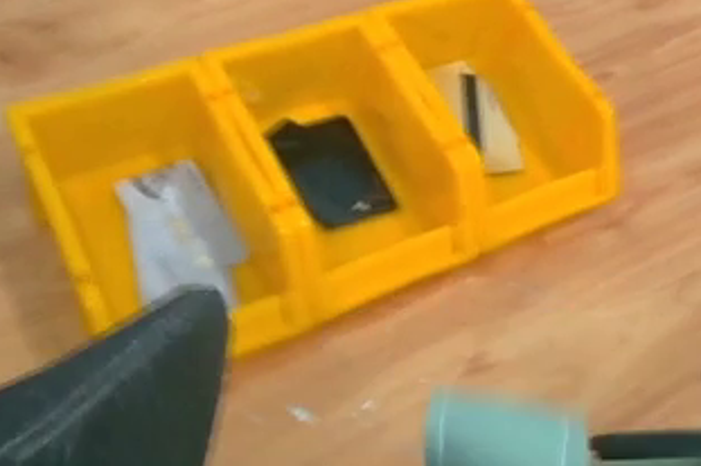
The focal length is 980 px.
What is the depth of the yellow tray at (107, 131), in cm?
62.4
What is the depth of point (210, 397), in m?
0.144
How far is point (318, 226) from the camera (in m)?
0.650
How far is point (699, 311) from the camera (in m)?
0.691
